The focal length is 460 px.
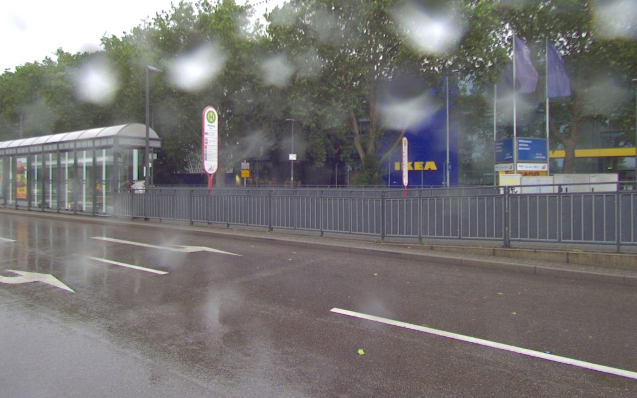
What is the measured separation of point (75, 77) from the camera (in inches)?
1963

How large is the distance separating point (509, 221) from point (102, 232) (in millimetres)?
10055

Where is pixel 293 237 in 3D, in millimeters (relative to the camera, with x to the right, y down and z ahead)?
(-546, 781, 9666)

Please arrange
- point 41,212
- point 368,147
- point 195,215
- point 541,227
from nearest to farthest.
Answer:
point 541,227, point 195,215, point 41,212, point 368,147

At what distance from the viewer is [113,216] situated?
16132 millimetres

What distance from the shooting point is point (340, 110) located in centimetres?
3050

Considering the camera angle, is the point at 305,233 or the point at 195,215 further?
the point at 195,215

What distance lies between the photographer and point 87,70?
43.4m

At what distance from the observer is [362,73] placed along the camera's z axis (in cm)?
3008

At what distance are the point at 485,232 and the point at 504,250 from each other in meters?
0.41

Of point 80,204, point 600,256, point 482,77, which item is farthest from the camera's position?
point 482,77

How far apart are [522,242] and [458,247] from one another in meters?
1.02

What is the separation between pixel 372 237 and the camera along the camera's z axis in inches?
363

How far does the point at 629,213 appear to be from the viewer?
667cm

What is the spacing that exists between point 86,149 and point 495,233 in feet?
47.4

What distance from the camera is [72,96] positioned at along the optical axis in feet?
161

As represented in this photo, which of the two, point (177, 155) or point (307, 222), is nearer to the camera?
point (307, 222)

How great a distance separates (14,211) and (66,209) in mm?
5035

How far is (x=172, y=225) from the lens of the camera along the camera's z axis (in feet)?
40.7

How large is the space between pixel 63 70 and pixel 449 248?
62.2m

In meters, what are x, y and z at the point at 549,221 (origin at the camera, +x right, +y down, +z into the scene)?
(3.44, 0.32, 7.24)

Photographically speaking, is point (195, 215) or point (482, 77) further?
point (482, 77)

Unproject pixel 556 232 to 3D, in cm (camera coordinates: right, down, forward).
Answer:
(351, 46, 717)
